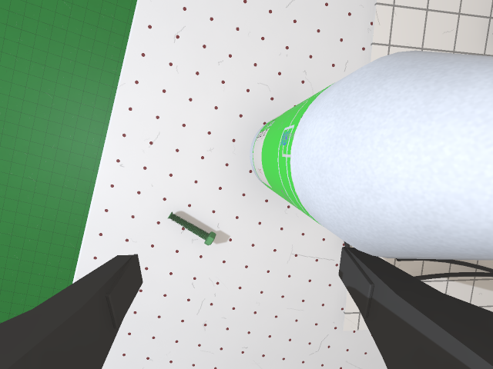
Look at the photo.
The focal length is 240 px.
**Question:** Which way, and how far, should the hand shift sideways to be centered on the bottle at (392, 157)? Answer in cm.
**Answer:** 2.8 cm to the right

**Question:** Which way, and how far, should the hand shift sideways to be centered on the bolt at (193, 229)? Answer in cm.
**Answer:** 3.3 cm to the left

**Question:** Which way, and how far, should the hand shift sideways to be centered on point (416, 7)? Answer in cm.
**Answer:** 13.1 cm to the right

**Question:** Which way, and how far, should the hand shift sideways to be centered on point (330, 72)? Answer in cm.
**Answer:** 6.7 cm to the right

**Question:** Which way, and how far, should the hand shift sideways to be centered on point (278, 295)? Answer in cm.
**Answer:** 3.1 cm to the right

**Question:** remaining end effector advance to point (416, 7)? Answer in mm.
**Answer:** ~128 mm

